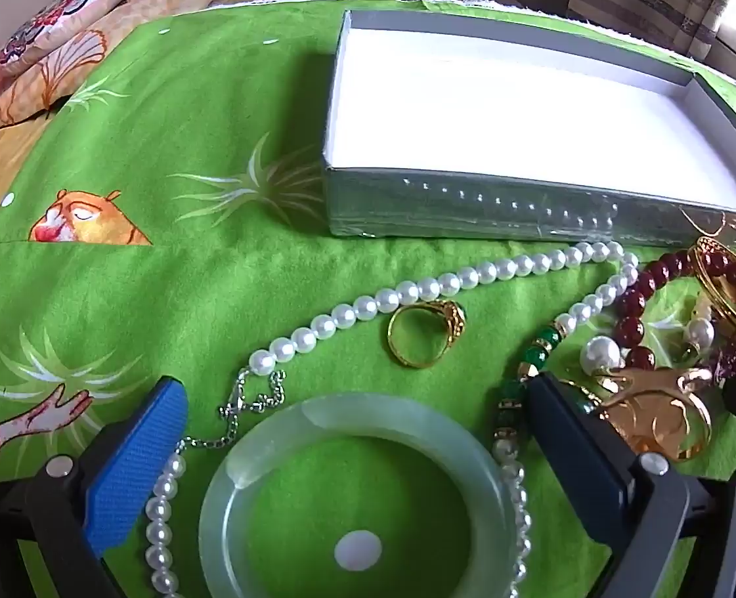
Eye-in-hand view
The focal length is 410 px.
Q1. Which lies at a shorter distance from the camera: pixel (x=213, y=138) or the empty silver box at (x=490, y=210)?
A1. The empty silver box at (x=490, y=210) is closest.

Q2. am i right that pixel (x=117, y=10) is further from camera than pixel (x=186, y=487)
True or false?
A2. True.

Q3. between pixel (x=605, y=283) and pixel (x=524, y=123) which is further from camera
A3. Pixel (x=524, y=123) is further away.

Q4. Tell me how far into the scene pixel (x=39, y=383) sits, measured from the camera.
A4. I'd estimate 11.0 cm.

